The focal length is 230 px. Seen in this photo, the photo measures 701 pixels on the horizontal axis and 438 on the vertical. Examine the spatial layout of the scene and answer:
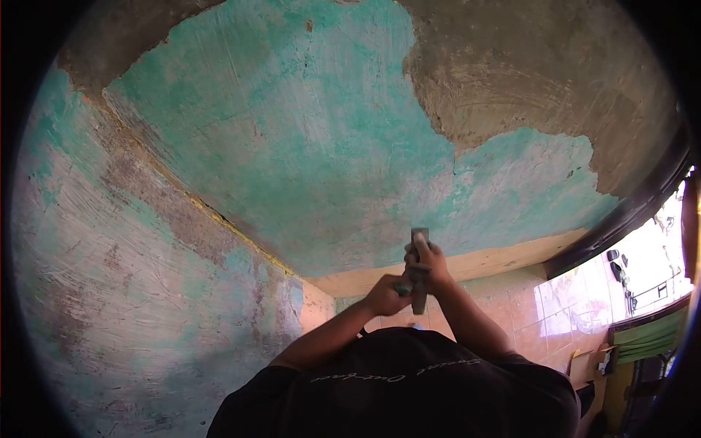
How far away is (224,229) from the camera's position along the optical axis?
429mm

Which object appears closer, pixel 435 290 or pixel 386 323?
pixel 435 290

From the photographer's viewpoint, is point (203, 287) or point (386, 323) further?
point (386, 323)

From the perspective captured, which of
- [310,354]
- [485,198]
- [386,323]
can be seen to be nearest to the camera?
[310,354]

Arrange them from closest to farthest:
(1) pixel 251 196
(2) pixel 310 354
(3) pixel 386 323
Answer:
1. (2) pixel 310 354
2. (1) pixel 251 196
3. (3) pixel 386 323

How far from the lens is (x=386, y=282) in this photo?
42.5cm

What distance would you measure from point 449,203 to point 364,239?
234 mm

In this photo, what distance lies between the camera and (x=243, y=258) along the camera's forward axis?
0.49 meters

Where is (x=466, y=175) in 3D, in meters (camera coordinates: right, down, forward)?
(0.201, -0.093, 0.364)

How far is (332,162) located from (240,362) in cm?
46.5

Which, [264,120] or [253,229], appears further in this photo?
[253,229]

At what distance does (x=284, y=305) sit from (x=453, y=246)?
0.58 meters

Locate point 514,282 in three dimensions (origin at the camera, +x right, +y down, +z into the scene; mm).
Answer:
(1079, 373, 1211)

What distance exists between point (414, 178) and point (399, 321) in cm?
111.2

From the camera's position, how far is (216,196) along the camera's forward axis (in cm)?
35.4

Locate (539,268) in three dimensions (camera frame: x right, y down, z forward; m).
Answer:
(1.337, 0.301, 1.211)

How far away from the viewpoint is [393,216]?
482 millimetres

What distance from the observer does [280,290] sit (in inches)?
26.19

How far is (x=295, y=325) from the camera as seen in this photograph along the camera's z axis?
0.73 m

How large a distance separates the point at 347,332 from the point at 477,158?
1.226 feet

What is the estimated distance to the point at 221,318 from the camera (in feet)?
1.22

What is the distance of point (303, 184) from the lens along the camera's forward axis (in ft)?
1.18

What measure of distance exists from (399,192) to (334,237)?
217 mm
